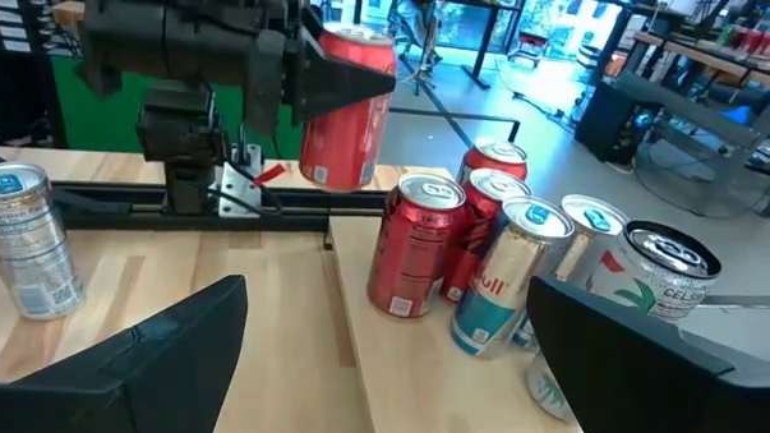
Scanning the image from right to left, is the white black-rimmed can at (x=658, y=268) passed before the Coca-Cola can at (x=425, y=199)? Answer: Yes
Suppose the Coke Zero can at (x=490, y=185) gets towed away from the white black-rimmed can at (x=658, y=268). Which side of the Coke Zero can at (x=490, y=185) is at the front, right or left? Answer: Left
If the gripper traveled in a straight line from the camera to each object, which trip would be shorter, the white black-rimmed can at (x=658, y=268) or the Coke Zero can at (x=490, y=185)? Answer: The white black-rimmed can
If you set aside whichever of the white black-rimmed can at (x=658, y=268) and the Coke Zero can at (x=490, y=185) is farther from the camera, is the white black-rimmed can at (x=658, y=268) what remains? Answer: Yes
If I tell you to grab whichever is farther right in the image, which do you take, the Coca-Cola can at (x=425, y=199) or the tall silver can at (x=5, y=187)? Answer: The Coca-Cola can
